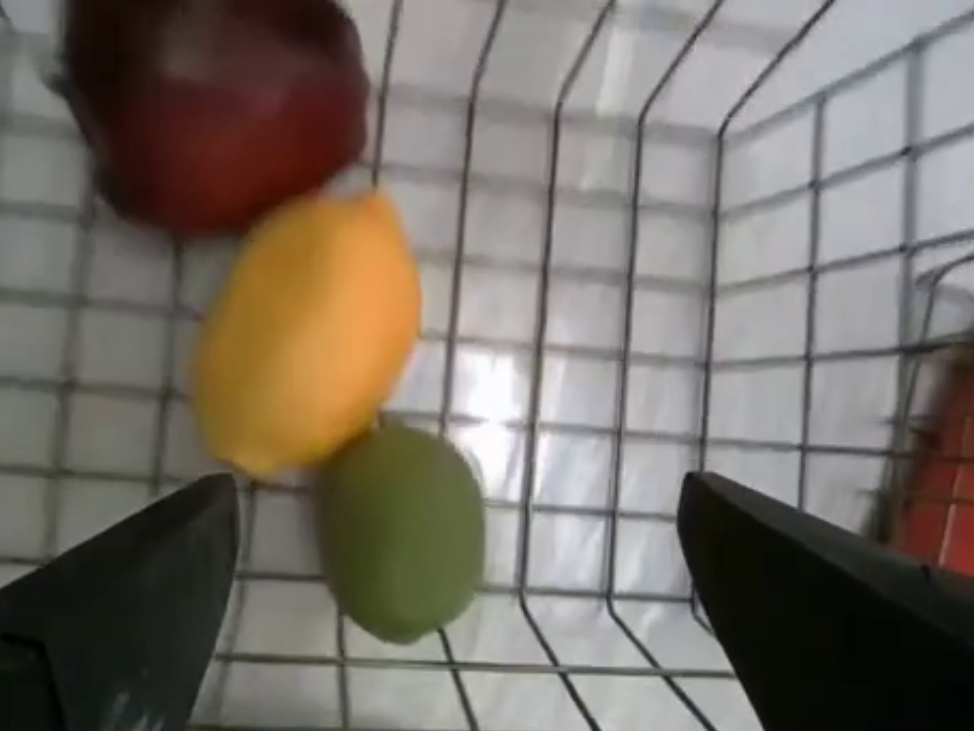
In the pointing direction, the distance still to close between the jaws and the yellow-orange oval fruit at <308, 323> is 7cm.
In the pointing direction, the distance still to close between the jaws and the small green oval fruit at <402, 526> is 6cm.
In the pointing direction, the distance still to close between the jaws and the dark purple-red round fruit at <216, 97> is 8cm.
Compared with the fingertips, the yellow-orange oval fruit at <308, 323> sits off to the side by 3cm to the left.
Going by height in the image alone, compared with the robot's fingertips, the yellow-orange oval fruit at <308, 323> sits higher.
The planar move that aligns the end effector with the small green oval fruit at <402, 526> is 1cm to the left and 4cm down.
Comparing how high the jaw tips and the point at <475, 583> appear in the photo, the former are higher.
